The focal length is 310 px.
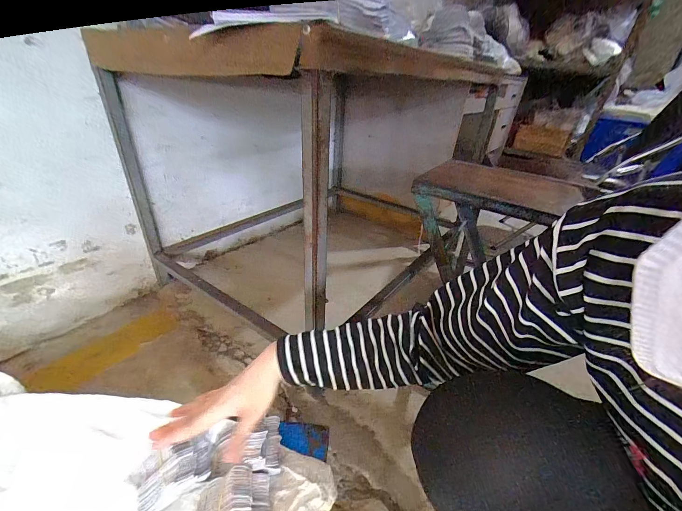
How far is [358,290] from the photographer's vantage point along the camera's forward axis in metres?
1.12

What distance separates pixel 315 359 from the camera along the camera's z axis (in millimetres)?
412

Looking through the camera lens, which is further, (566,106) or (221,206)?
(566,106)

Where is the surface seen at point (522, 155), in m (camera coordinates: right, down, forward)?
(1.157, -0.642, 1.990)

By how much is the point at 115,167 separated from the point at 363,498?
973 mm

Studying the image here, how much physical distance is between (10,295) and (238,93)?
0.78m

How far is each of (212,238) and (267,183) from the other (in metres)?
0.36

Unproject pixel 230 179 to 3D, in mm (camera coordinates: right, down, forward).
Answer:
(-406, -279, 1146)

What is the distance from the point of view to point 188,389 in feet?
2.48

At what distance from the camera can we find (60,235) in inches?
30.85

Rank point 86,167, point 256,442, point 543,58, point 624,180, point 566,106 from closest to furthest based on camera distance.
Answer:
1. point 256,442
2. point 86,167
3. point 624,180
4. point 543,58
5. point 566,106

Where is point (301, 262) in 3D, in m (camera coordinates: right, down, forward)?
(-0.159, 0.027, 1.242)

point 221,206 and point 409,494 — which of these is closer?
point 409,494

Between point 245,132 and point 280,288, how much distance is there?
57.3cm

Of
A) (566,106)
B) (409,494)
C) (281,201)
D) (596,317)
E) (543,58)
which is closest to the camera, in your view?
(596,317)

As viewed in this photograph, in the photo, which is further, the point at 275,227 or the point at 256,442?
the point at 275,227

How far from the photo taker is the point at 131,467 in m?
0.45

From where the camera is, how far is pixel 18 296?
759 mm

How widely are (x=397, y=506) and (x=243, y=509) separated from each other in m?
0.33

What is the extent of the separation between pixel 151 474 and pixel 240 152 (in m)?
1.02

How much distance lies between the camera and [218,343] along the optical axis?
0.88 metres

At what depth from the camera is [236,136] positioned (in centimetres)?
110.2

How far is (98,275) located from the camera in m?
0.89
